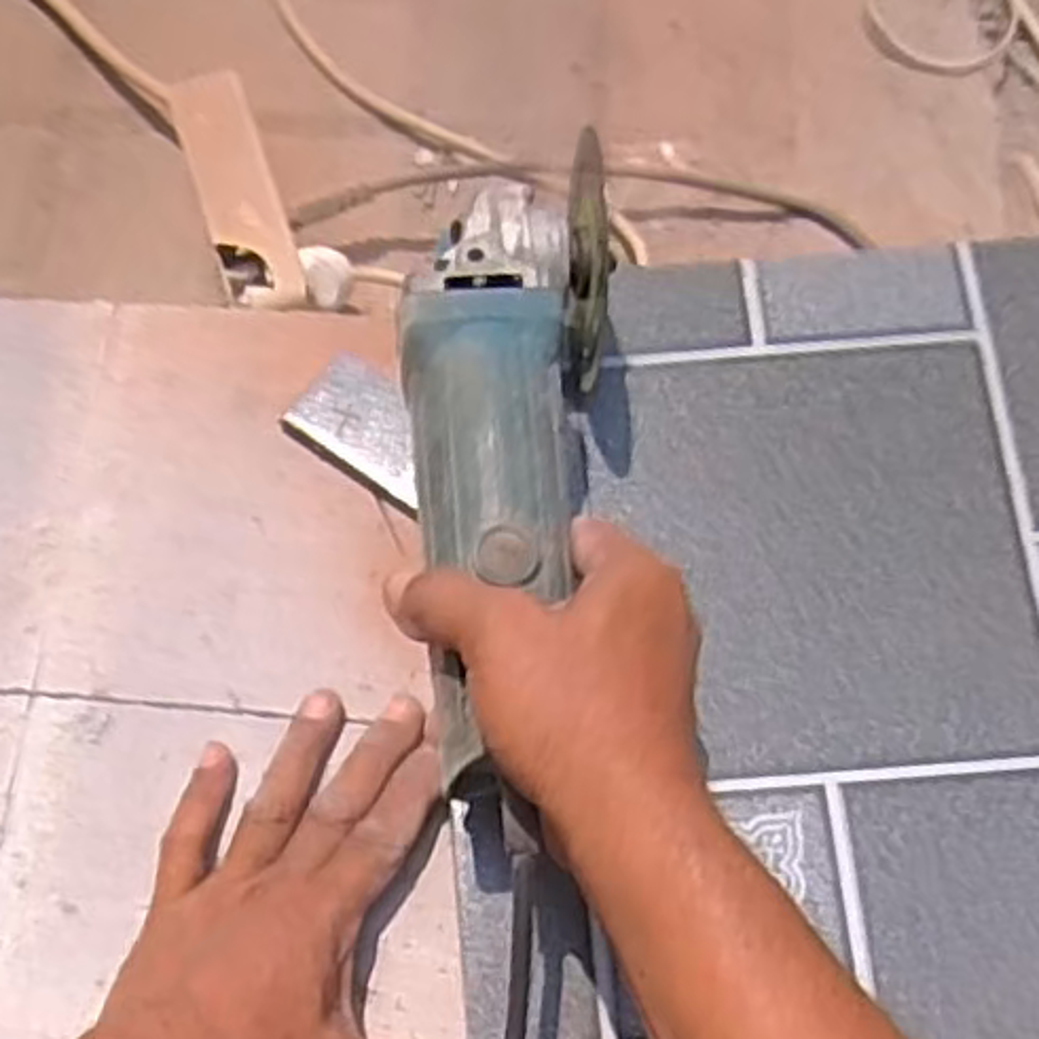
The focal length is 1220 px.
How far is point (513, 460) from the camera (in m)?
0.44
